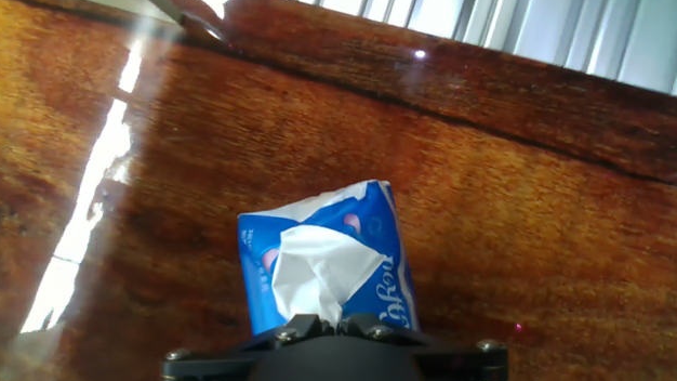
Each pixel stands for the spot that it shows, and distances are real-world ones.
### Find the distance between point 506,121 and point 116,134.
32.3 cm.

### Does point 186,87 sit beyond the 20 cm mark from the camera? (yes/no)
Yes.

### Is it more than 70 cm from the camera to point 506,121? (yes/no)
No.

